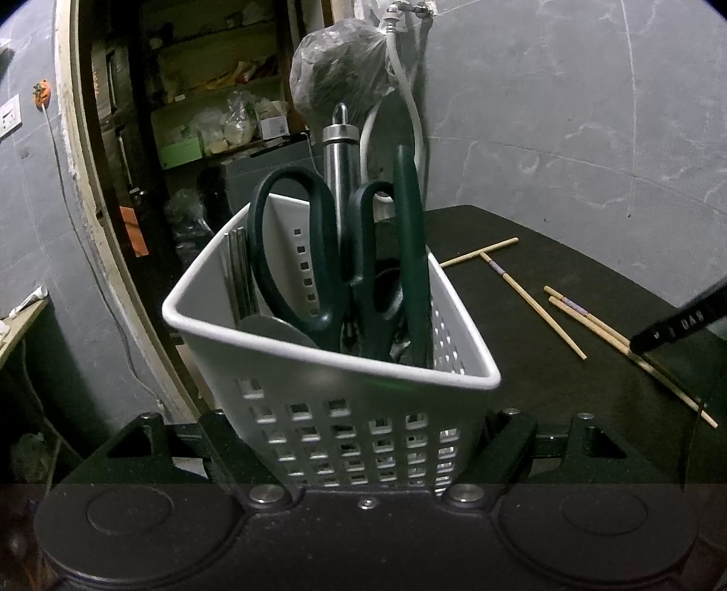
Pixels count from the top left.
Please verify whether the lens is less than 110 millimetres from the white basket at (346,400).
Answer: yes
What distance is the spot at (150,240) from the camera at (mm)? No need to be exact. Leave out the unit.
Answer: 1356
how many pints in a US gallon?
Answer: 8 pints
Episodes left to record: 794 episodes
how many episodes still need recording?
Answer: 794 episodes
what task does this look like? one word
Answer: Tidying
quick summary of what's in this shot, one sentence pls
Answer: A white perforated basket holding green-handled scissors and other utensils is in front of the gripper, with several thin wooden sticks lying on a dark table behind it.
Please give distance of the spot at (634,260) from the spot at (241,148). Give it in mm. No need to be exact. Leave out the unit.
Answer: 1957
what's the real distance the white basket at (346,400) to the spot at (516,236)
Give it in mm. No need to be exact. Leave out the unit.
Answer: 543
